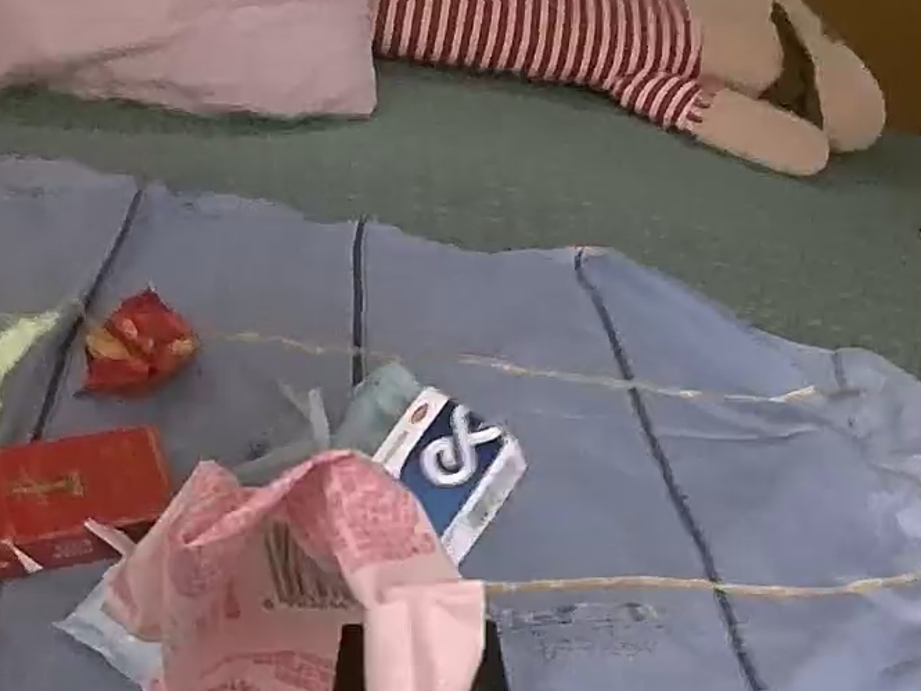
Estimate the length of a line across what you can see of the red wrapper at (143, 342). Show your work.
Real size ≈ 6.2 cm
Opposite edges: (84, 391), (176, 315)
Apparent size = √((176 − 84)² + (391 − 315)²) = 119 px
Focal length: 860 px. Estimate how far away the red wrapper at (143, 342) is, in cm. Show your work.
Distance from the camera = focal length × real size / apparent size = 860 × 6.2 / 119 = 44.8 cm
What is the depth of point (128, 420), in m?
0.410
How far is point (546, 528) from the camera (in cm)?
40.7
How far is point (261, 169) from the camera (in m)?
0.650
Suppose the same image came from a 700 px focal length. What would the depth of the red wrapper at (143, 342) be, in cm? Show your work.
Distance from the camera = focal length × real size / apparent size = 700 × 6.2 / 119 = 36.5 cm
